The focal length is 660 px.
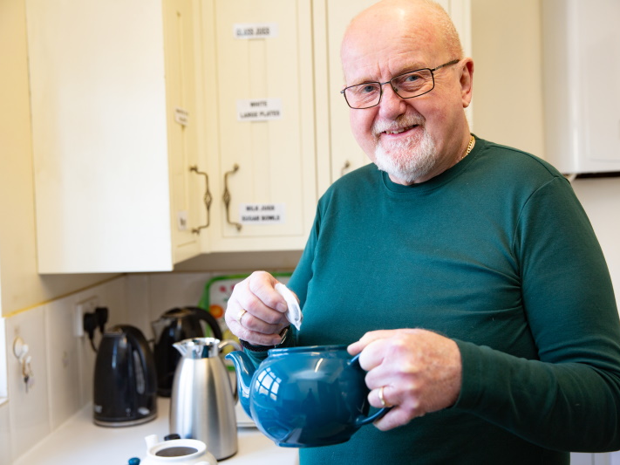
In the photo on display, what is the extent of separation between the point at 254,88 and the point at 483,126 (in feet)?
2.67

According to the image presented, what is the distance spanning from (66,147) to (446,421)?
119 centimetres

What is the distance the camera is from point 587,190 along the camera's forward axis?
221 centimetres

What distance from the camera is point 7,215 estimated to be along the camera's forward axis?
154 centimetres

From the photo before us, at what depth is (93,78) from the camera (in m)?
1.67

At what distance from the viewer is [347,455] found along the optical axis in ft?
3.38

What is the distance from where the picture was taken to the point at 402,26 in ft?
3.32

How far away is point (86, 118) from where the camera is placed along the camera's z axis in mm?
1674

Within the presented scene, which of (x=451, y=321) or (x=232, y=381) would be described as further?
(x=232, y=381)

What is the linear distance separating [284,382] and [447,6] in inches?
57.6

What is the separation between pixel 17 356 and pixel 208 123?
861mm

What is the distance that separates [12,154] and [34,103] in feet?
0.56

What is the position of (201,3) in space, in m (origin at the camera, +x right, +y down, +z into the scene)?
(-0.32, -0.69, 1.99)

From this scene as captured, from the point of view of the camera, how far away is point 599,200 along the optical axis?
2.21 metres

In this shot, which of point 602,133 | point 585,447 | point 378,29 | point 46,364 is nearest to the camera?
point 585,447

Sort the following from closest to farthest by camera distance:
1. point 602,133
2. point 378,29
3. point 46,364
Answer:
point 378,29 < point 46,364 < point 602,133

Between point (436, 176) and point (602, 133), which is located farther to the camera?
point (602, 133)

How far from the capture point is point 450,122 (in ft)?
3.36

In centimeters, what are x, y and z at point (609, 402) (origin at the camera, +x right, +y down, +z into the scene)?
(38, 22, 83)

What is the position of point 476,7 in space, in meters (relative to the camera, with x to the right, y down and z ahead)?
(0.57, -0.77, 2.25)

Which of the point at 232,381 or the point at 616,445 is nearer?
the point at 616,445

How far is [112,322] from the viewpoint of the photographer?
2.23 metres

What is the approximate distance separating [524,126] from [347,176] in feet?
4.15
